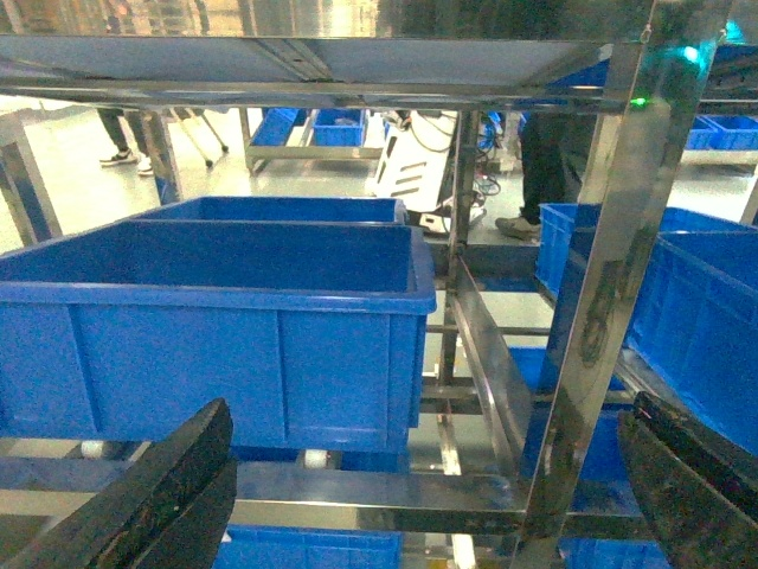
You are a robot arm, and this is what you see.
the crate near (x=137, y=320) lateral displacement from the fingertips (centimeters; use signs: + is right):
-23.4
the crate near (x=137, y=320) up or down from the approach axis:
down
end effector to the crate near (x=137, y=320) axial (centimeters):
28.5
